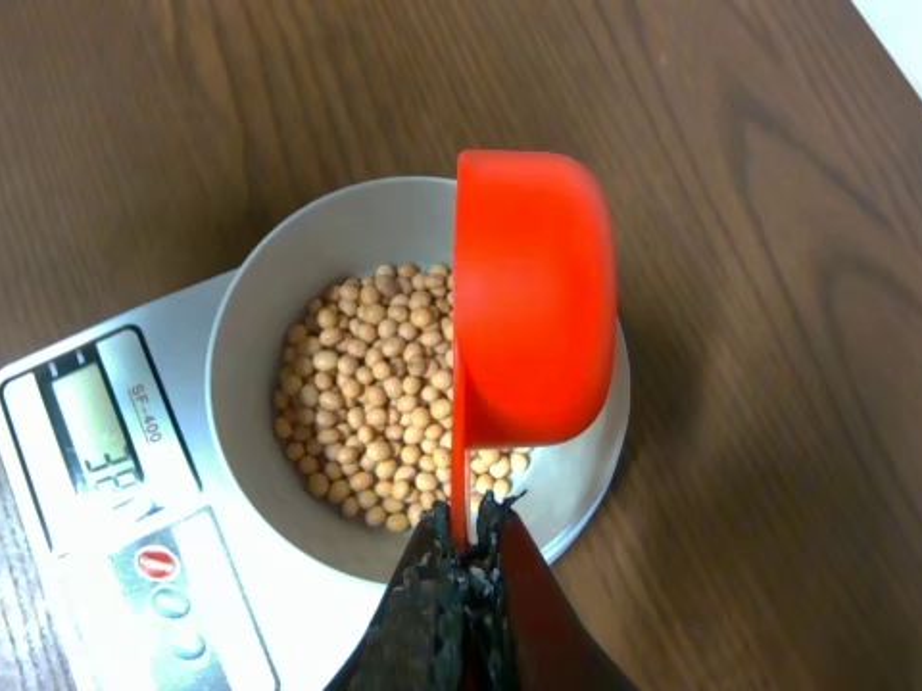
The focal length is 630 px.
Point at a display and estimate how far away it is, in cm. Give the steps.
Location: (93, 423)
Edge pixels: (66, 375), (113, 492)
Apparent span = sqrt((113 - 66)^2 + (492 - 375)^2) = 126 px
Physical span ≈ 4.7 cm
Depth = focal length * physical span / apparent span = 630 * 4.7 / 126 = 23.5 cm
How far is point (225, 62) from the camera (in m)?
0.288
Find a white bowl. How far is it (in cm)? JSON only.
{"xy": [373, 223], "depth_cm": 20.2}
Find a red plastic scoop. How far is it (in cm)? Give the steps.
Location: (531, 233)
Edge pixels: (456, 349), (614, 351)
Apparent span = sqrt((614 - 456)^2 + (351 - 349)^2) = 158 px
Physical span ≈ 2.7 cm
Depth = focal length * physical span / apparent span = 630 * 2.7 / 158 = 10.8 cm
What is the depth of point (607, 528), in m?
0.255
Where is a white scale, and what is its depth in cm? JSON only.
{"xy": [194, 605], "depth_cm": 21.1}
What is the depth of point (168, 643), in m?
0.209
